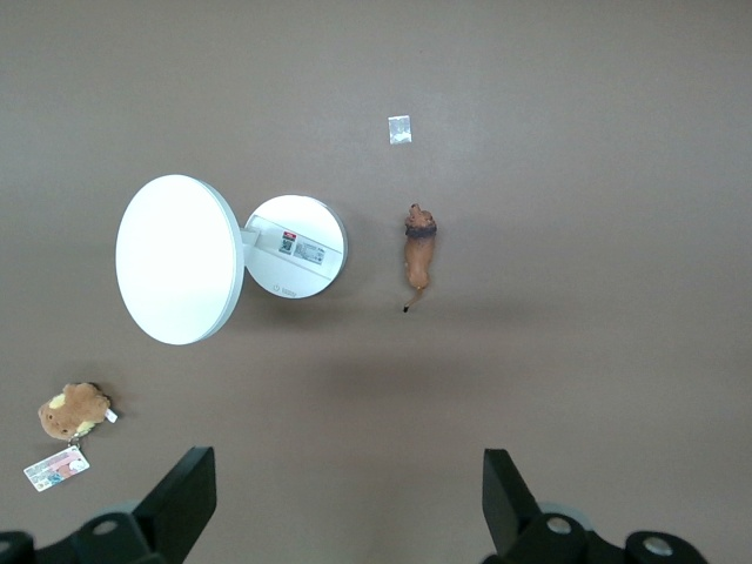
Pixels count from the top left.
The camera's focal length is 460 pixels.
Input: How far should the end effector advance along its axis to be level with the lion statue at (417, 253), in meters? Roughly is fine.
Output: 0.33 m.
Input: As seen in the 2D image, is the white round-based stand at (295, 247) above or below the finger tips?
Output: Above.
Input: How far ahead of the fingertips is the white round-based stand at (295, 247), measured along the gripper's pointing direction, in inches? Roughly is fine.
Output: 14 in.
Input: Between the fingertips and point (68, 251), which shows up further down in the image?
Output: The fingertips.
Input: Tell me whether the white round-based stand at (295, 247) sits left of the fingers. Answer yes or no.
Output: Yes.
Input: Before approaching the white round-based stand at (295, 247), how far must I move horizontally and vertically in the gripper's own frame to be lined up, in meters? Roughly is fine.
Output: Left 0.09 m, up 0.08 m.
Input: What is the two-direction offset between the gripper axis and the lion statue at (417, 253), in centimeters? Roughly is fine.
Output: Right 5 cm, up 7 cm.
